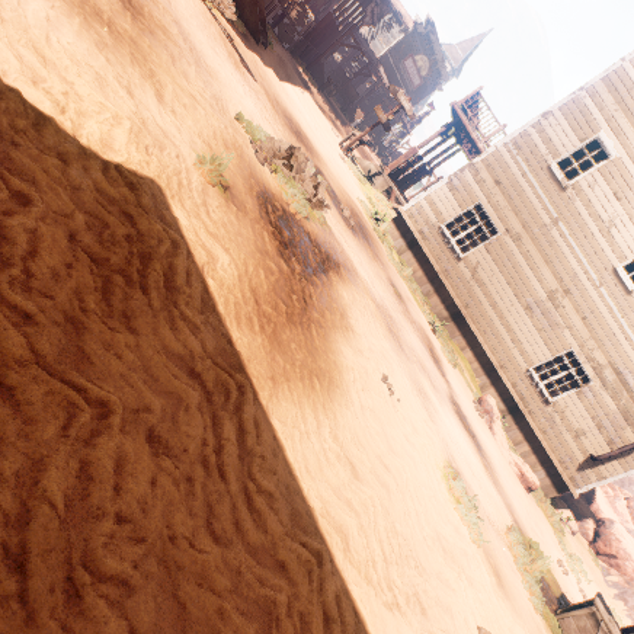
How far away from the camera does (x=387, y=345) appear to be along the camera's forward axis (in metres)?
8.53

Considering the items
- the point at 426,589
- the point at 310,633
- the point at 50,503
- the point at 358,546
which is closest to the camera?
the point at 50,503

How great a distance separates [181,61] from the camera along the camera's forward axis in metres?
7.32

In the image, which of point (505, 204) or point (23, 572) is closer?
point (23, 572)

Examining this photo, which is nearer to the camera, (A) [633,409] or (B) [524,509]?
(B) [524,509]

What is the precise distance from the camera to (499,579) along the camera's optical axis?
6789 mm

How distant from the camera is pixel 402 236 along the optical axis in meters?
18.1

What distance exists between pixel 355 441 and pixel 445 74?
48256 mm

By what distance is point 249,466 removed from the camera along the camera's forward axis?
3.24 meters

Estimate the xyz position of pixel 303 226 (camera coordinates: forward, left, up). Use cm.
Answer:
(804, 26, 153)

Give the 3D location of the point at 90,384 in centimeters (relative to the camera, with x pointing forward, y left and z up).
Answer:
(240, 121, -36)

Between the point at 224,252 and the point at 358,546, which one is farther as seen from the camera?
the point at 224,252

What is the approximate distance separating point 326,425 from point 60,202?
10.0 feet

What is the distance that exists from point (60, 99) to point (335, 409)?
3.78 meters

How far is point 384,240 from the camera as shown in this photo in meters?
16.5

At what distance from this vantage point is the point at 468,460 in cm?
974

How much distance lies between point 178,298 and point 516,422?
54.6 ft

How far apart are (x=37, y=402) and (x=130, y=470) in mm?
578

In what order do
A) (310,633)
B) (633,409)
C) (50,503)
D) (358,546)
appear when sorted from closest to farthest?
(50,503) → (310,633) → (358,546) → (633,409)

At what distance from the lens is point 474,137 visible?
812 inches

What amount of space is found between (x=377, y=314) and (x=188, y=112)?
495 cm

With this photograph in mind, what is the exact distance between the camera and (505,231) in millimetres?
16901

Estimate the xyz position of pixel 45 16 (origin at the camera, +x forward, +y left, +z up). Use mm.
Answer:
(4204, 2446, 2687)
